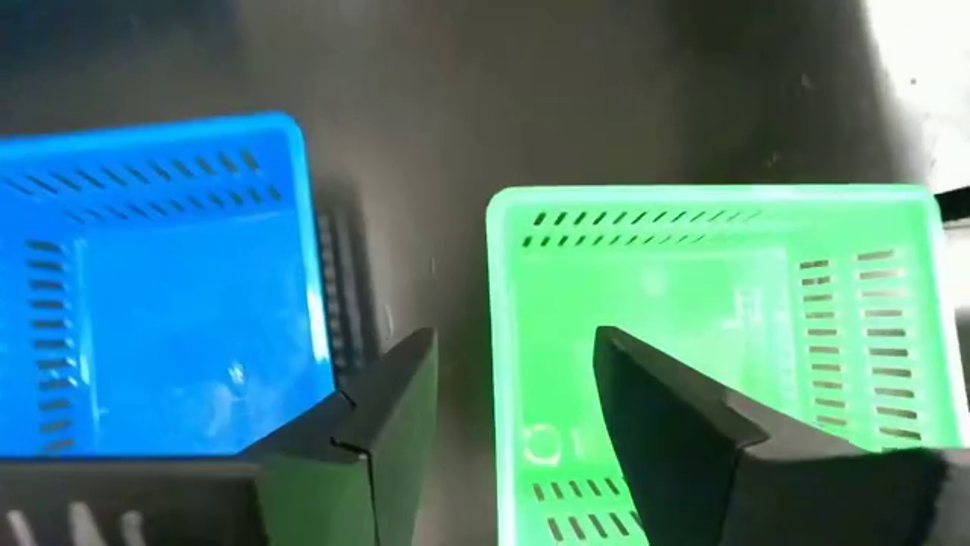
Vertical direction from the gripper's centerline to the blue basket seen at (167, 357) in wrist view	down
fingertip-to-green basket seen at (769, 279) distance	16 centimeters
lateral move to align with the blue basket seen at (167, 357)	13 centimeters to the left
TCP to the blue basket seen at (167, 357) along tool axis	7 centimeters
